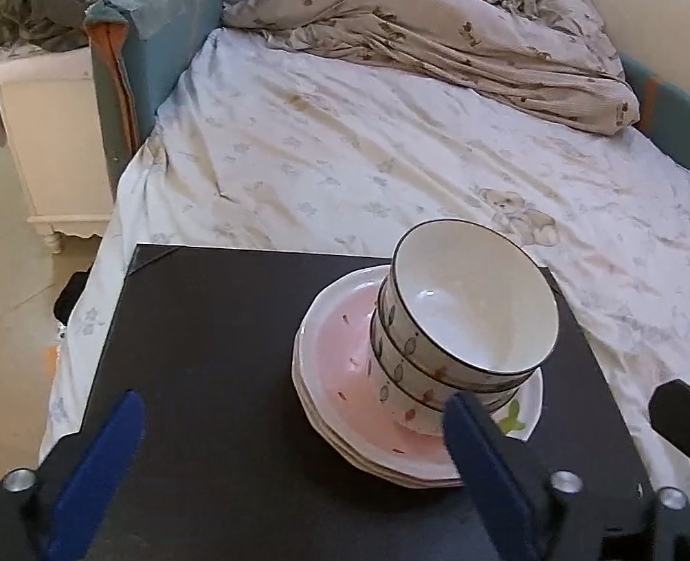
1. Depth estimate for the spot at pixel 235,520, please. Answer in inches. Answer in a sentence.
The spot at pixel 235,520 sits 9.2 inches from the camera.
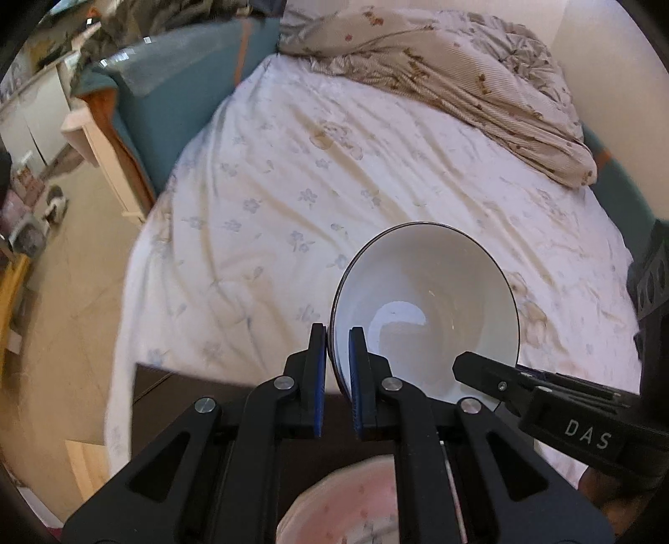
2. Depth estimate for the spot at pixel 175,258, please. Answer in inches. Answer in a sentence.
The spot at pixel 175,258 sits 10.0 inches from the camera.
